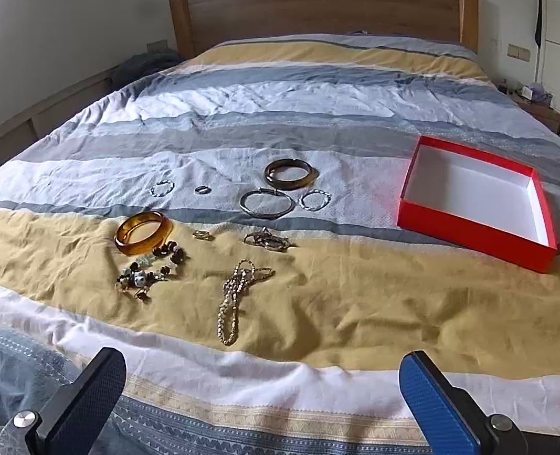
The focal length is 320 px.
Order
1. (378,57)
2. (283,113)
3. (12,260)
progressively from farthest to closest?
(378,57)
(283,113)
(12,260)

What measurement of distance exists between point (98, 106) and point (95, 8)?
1.160 metres

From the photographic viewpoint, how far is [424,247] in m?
0.338

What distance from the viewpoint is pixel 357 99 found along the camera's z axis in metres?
0.815

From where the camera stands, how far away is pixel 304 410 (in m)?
0.201

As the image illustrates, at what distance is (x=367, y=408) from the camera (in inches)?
7.74

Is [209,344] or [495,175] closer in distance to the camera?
[209,344]

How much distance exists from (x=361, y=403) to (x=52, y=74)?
2.027 metres

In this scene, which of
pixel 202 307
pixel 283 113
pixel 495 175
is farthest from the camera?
pixel 283 113

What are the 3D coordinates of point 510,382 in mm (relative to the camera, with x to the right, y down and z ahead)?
(197, 123, 197)

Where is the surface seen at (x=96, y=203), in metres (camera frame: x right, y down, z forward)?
(-0.300, -0.046, 0.473)

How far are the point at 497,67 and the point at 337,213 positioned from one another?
1.986m

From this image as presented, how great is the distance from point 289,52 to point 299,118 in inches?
35.15

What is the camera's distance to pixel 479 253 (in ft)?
1.055

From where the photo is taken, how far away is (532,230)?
0.342 m

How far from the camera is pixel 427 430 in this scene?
78 millimetres

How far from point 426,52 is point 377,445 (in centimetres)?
165.4

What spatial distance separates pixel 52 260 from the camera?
1.215 feet

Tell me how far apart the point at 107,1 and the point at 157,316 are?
2.282 meters

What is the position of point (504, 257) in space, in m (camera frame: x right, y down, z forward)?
(0.260, 0.028, 0.307)

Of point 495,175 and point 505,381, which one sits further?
point 495,175

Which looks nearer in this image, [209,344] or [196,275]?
[209,344]

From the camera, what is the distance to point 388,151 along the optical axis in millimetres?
532
